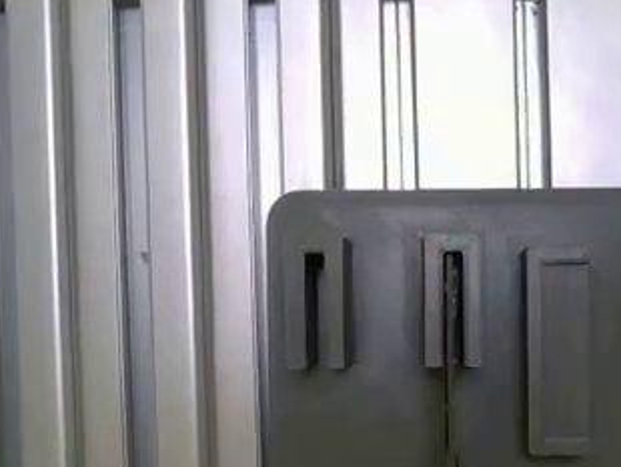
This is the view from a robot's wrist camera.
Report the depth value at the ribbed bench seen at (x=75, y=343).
~24.4 cm
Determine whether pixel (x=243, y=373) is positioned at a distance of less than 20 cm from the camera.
No
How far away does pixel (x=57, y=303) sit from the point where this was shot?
~24.5 cm
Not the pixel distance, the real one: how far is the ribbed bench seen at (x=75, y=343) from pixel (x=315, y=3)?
~12.4 cm
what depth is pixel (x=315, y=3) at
~24.6 cm
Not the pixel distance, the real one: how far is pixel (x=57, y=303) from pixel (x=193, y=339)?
~4.2 cm
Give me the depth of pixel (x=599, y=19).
~23.5 cm
